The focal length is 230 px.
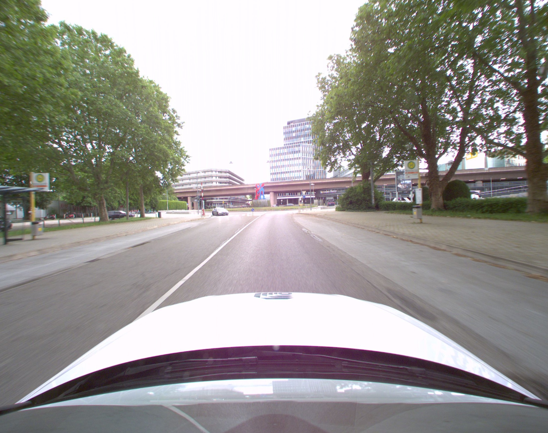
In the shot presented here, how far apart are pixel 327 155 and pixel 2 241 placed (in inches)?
1216

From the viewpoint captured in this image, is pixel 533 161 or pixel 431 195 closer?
pixel 533 161

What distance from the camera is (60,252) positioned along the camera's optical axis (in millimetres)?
9483

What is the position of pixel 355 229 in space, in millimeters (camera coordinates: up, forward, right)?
(-683, 13207, 4548)

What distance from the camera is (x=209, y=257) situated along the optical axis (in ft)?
22.8

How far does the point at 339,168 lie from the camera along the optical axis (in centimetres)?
3825

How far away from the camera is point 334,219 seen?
65.2 feet

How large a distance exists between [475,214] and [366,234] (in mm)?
10121

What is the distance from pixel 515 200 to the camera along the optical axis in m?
14.3

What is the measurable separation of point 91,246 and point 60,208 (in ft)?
161

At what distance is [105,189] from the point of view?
25776 millimetres

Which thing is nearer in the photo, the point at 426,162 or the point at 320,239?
the point at 320,239

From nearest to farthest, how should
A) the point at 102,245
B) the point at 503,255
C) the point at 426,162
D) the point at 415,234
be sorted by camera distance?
the point at 503,255
the point at 415,234
the point at 102,245
the point at 426,162

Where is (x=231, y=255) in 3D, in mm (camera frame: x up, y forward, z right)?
(-1184, 7194, -1312)

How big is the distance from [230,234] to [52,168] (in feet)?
76.2

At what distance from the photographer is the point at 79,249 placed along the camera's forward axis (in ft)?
32.7

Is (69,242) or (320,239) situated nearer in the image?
(320,239)

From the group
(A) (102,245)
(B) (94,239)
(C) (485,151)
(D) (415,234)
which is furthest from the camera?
(C) (485,151)

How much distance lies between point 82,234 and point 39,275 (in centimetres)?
993

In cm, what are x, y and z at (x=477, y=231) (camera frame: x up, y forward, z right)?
(-54, 871, 746)

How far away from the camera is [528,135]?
1243 centimetres

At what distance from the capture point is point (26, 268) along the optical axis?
22.4ft

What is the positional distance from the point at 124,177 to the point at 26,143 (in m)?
8.19
